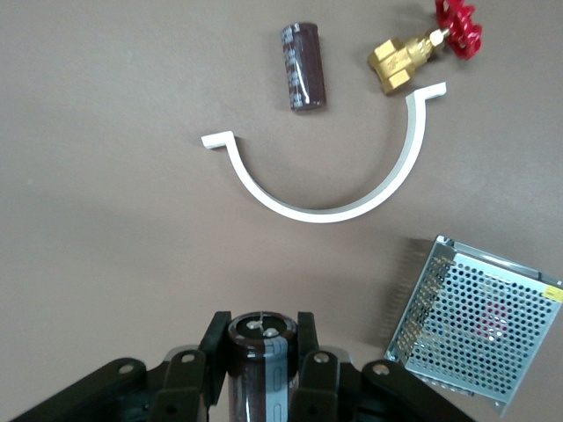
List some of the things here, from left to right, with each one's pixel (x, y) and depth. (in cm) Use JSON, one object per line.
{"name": "brass valve", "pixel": [395, 61], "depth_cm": 26.2}
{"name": "white curved bracket", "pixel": [415, 101], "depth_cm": 26.6}
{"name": "silver metal power supply", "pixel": [474, 321], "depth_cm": 27.9}

